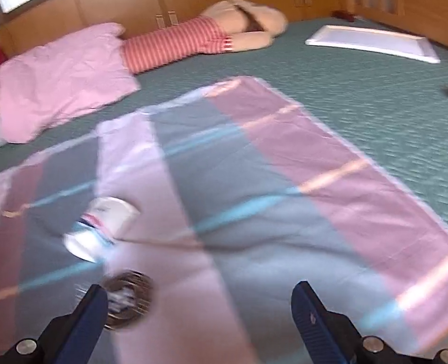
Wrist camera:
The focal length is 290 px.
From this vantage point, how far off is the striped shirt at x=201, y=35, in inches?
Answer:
~39.7 in
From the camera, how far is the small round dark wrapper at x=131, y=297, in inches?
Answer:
~11.8 in
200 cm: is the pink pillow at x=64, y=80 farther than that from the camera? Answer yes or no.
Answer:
no
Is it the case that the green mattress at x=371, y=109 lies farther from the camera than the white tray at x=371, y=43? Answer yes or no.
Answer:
no
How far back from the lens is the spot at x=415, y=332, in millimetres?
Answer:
~214 mm
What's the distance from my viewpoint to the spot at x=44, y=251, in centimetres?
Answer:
~37.6 cm
